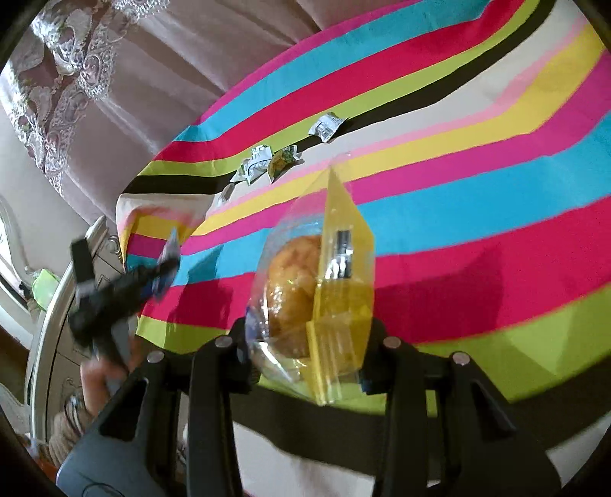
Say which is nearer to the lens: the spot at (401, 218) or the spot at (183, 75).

It's the spot at (401, 218).

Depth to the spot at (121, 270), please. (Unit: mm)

Somewhere near 451 mm.

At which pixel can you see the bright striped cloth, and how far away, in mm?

(477, 229), 131 mm

